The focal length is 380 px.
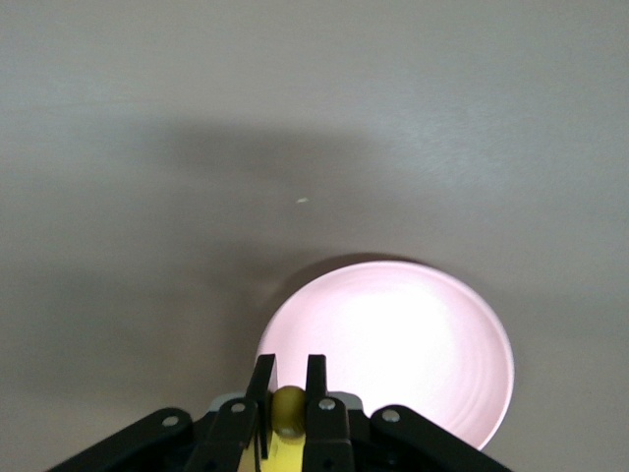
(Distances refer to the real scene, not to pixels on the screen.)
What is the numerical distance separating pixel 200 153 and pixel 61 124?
113 mm

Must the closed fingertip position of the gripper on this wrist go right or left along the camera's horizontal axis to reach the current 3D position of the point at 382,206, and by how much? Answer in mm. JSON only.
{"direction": "right", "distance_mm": 61}

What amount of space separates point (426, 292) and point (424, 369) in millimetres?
68

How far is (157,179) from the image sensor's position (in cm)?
29.9

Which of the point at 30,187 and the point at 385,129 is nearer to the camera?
the point at 385,129

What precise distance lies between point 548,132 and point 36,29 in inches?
15.03

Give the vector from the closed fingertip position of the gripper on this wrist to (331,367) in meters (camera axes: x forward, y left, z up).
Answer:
(0.148, -0.023, -0.047)

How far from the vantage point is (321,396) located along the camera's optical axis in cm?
12.4

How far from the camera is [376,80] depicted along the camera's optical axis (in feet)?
0.89

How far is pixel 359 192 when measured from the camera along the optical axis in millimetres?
288

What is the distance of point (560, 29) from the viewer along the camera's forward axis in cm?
25.4

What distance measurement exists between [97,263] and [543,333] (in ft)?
1.22

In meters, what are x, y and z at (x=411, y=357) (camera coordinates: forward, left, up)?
(0.305, -0.076, -0.096)

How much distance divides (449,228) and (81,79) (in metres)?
0.30

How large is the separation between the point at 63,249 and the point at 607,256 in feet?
1.43

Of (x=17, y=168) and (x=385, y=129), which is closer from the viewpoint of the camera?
(x=385, y=129)

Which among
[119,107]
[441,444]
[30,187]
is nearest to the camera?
[441,444]

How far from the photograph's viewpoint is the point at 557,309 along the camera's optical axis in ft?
0.97

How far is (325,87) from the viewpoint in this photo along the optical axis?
274 mm

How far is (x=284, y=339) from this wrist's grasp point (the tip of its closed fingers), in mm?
144

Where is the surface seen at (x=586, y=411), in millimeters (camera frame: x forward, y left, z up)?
(313, -224, -145)

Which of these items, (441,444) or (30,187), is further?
(30,187)

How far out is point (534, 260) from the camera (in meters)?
0.29

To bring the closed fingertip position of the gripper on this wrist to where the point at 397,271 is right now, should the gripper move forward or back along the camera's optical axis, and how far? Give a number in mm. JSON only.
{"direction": "forward", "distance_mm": 120}

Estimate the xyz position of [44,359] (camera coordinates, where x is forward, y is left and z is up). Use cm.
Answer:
(34.5, 25.0, -11.2)

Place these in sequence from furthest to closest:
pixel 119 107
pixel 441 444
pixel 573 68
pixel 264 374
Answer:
pixel 119 107, pixel 573 68, pixel 264 374, pixel 441 444

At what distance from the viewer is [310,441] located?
95 mm
